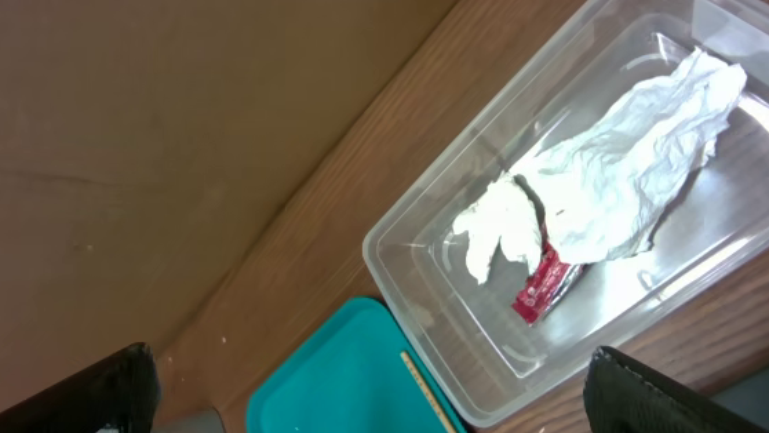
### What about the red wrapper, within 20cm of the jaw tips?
no

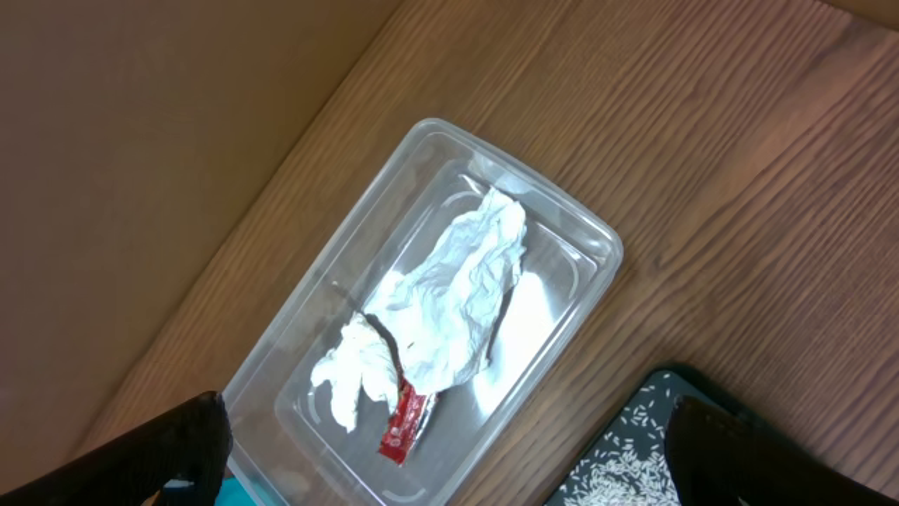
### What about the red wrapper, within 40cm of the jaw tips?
yes

